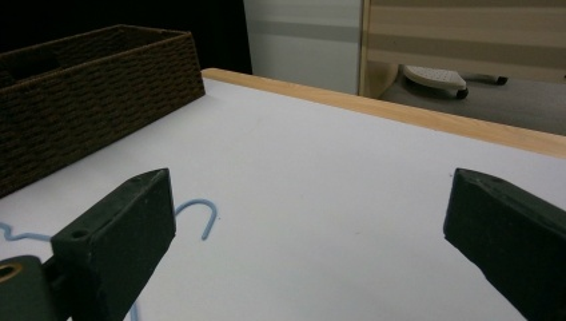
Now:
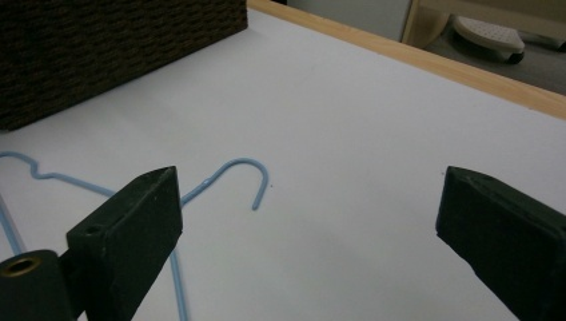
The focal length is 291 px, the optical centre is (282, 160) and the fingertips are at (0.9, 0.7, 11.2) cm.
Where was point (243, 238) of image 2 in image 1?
[193, 265]
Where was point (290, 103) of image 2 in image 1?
[239, 150]
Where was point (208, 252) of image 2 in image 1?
[162, 280]
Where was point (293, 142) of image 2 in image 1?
[239, 181]
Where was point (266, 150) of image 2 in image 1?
[216, 190]
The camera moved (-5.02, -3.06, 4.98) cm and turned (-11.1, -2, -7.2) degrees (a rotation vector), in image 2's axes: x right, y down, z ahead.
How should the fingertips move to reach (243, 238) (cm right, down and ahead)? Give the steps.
Match in image 1: (193, 265)
Lens distortion: small
Without the rotation = (193, 265) rotated by (11.1, 2, 7.2) degrees = (199, 194)
Disparity in x = 199 − 243 = -44 px
Pixels from centre = 199 − 282 = -83 px
Depth = (focal length × move right − pixels from centre × move ahead) ÷ disparity = (291 × (-5.02) − (-83) × 4.98) ÷ (-44) = (-1460.82 − (-413.34)) ÷ (-44) = -1047.48 ÷ (-44) = 23.8 cm
Right of the camera = (x − centre x) × depth ÷ focal length = (243 − 282) × 23.8 ÷ 291 = -3.2 cm
Down from the camera = (y − centre y) × depth ÷ focal length = (238 − 160) × 23.8 ÷ 291 = 6.4 cm
Offset = (right, down, depth) − fingertips = (-3.2, 6.4, 23.8) − (0.9, 0.7, 11.2) = (-4.1, 5.7, 12.6) cm
Between the fingers? no
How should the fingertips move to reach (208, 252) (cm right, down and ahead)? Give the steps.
Match in image 1: (162, 280)
Lens distortion: small
Without the rotation = (162, 280) rotated by (11.1, 2, 7.2) degrees = (170, 203)
Disparity in y = 203 − 252 = -49 px
Pixels from centre = 203 − 160 = 43 px
Depth = (focal length × move down − pixels from centre × move ahead) ÷ disparity = (291 × (-3.06) − 43 × 4.98) ÷ (-49) = (-890.46 − 214.14) ÷ (-49) = -1104.6 ÷ (-49) = 22.5 cm
Right of the camera = (x − centre x) × depth ÷ focal length = (208 − 282) × 22.5 ÷ 291 = -5.7 cm
Down from the camera = (y − centre y) × depth ÷ focal length = (252 − 160) × 22.5 ÷ 291 = 7.1 cm
Offset = (right, down, depth) − fingertips = (-5.7, 7.1, 22.5) − (0.9, 0.7, 11.2) = (-6.6, 6.4, 11.3) cm
Between the fingers? no
